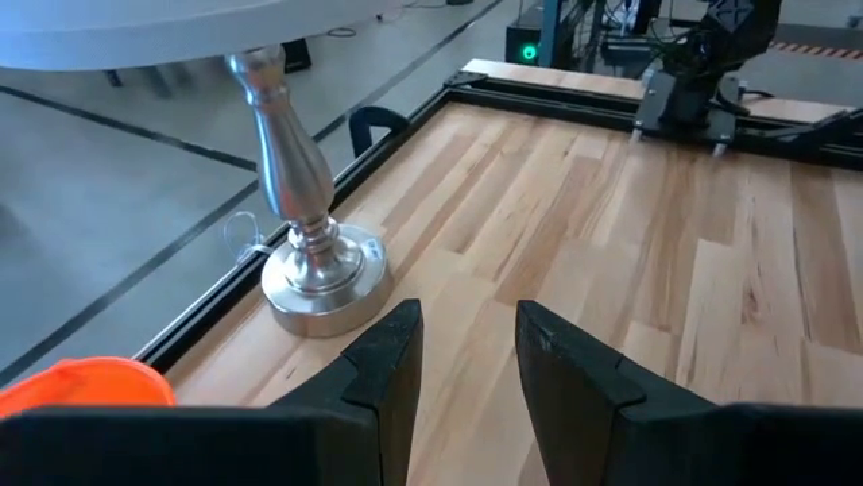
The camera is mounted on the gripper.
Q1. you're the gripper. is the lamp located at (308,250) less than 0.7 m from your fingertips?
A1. yes

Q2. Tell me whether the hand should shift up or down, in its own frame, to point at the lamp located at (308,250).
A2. down

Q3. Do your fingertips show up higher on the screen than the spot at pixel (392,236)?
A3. no

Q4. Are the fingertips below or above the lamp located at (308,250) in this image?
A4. below

